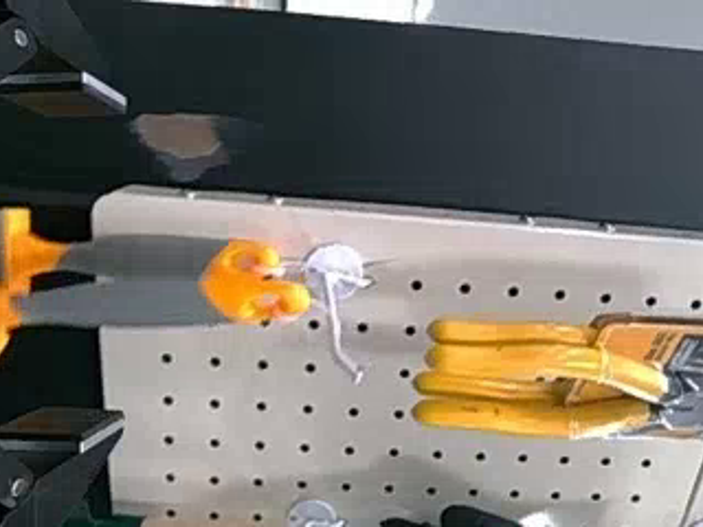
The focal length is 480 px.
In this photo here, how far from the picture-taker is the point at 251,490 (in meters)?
0.315

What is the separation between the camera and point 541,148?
0.977 ft

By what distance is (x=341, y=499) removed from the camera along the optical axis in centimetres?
32.1

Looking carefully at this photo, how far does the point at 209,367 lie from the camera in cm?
28.9

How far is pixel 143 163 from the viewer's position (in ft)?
0.978

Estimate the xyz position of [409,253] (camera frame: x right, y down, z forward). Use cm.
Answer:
(3.3, -0.6, 27.4)

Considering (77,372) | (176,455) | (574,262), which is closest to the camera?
(574,262)

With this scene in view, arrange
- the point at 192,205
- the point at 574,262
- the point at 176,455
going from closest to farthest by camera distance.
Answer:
the point at 192,205 → the point at 574,262 → the point at 176,455

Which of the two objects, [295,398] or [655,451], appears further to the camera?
[655,451]

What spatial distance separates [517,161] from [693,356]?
150mm

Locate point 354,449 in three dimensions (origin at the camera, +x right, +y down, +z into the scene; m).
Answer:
(0.002, 0.121, 0.310)

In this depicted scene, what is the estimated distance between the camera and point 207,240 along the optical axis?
262 mm

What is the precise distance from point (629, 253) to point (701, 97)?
0.110m

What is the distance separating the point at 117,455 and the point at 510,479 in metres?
0.261

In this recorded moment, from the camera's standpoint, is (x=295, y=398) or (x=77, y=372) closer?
(x=295, y=398)

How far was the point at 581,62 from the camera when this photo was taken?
28.5cm

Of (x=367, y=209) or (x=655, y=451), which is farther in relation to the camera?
(x=655, y=451)

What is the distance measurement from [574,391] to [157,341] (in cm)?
22.7

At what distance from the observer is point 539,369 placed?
0.190 meters

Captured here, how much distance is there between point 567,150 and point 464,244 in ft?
0.315

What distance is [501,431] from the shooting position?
0.710ft

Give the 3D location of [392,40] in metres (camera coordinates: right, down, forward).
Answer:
(0.024, -0.132, 0.280)

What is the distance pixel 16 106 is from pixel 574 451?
421 mm
